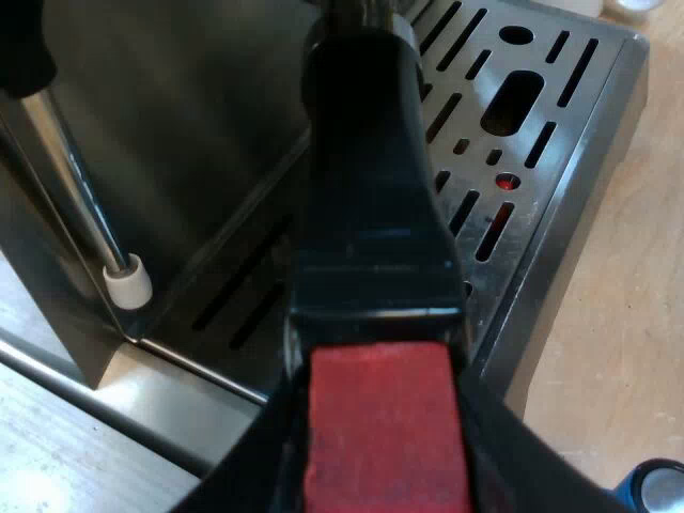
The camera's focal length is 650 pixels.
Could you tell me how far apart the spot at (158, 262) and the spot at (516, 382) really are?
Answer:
13.3 cm.
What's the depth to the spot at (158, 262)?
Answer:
22.8 cm.
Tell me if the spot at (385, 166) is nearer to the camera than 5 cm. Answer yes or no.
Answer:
No.
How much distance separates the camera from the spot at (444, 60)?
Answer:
34.2 cm.
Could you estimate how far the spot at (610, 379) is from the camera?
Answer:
28.6 cm.
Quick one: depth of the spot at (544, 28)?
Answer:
35.4 cm.
